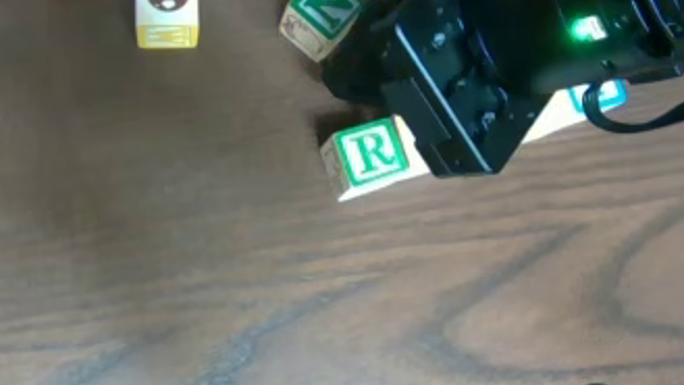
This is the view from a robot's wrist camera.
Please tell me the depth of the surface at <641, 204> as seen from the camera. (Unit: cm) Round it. 39 centimeters
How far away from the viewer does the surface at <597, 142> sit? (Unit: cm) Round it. 39 centimeters
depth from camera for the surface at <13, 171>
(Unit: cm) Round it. 31 centimeters
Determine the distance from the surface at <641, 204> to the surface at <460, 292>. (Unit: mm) 115 millimeters
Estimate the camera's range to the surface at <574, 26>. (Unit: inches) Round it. 8 inches
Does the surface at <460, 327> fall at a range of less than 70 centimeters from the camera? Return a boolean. true
